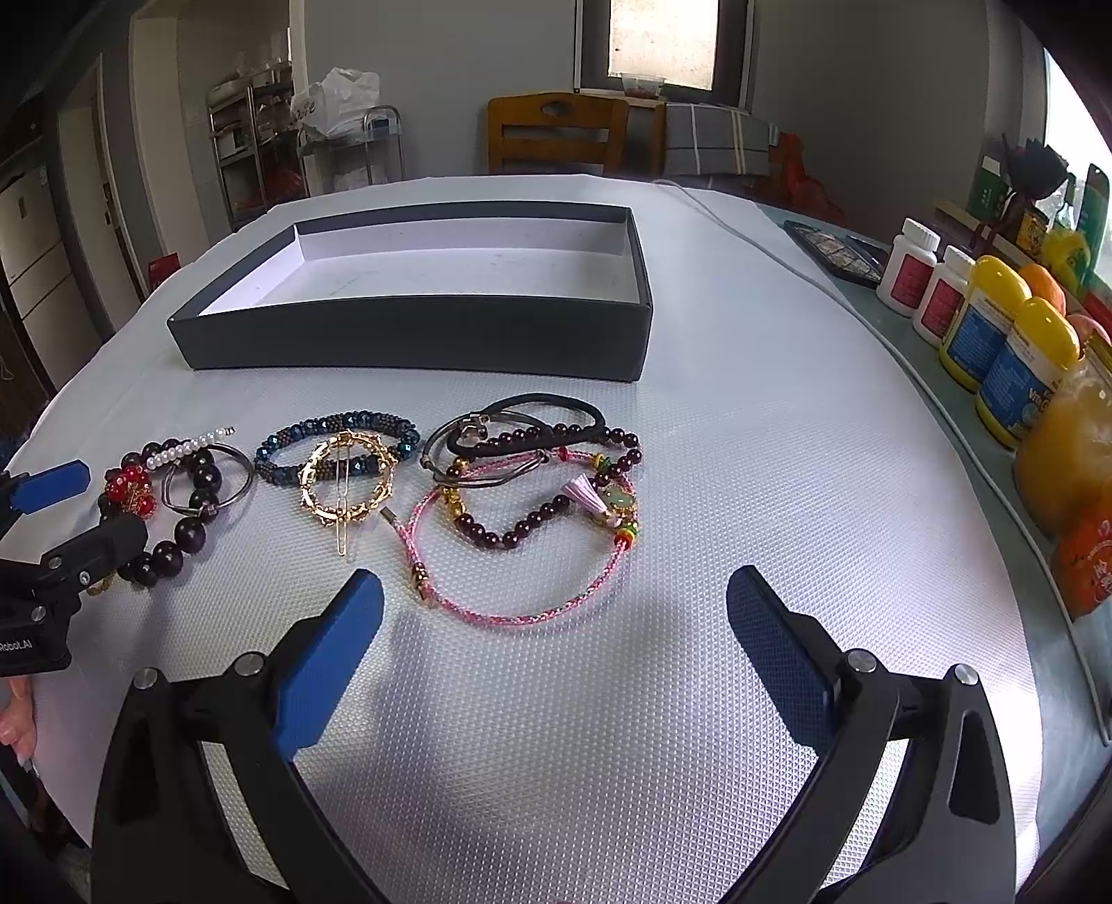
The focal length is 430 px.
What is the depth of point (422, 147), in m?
1.058
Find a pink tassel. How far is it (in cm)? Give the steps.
Position in the image: (581, 491)
Edges: (572, 480), (596, 516)
Apparent span = sqrt((596 - 572)**2 + (516 - 480)**2) = 43 px
Physical span ~ 1.5 cm
Depth = focal length * physical span / apparent span = 430 * 1.5 / 43 = 15.0 cm
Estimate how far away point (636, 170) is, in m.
1.019
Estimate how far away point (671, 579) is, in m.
0.131
